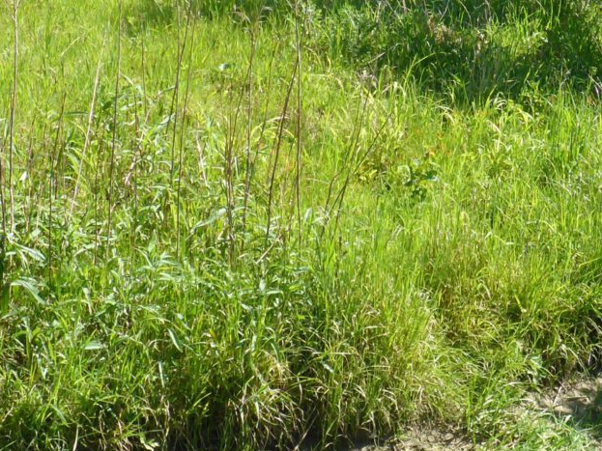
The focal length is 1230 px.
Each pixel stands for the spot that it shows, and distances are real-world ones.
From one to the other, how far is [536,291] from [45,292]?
212cm

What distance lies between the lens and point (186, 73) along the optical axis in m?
6.59

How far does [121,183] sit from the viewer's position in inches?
203

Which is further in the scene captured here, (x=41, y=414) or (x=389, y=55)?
(x=389, y=55)

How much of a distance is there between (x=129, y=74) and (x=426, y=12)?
2065 millimetres

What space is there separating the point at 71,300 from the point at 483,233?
195 cm

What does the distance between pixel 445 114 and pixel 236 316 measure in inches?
102

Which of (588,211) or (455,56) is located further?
(455,56)

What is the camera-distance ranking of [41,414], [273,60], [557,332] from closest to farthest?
1. [41,414]
2. [557,332]
3. [273,60]

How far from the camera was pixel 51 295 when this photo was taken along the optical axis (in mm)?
4602

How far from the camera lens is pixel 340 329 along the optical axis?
15.7ft

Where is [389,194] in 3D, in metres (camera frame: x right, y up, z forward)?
(0.43, 0.15, 5.96)

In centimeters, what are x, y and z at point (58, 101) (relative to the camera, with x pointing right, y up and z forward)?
(-119, 61, 624)

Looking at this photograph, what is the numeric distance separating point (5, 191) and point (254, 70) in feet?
8.30

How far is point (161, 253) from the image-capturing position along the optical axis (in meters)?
4.91

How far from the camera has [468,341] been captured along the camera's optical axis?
17.1 ft

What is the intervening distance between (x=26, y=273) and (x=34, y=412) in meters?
0.51

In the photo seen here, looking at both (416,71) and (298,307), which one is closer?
(298,307)

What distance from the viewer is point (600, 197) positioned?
6.09 m

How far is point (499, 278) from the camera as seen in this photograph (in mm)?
5375

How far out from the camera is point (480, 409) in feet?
16.4

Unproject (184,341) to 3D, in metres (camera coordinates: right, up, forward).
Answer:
(-0.42, -0.42, 4.55)

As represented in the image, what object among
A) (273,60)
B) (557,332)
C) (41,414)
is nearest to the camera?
(41,414)
